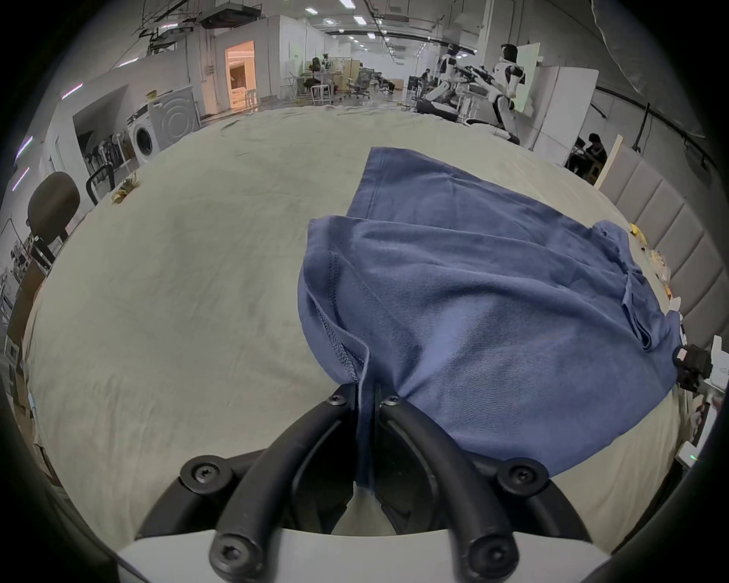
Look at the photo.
**Question:** Work out how much farther the point at (373, 225) lies from the camera than the point at (488, 384) does. Use centimeters.
**Answer:** Approx. 6 cm.

**Question:** Work out how much farther the point at (361, 159) lies from the camera than the point at (274, 254) does. Use centimeters.
**Answer:** Approx. 10 cm.

**Question:** Guess how far the point at (411, 304) is from the lens. Use centimeters.
**Answer:** Approx. 13 cm.

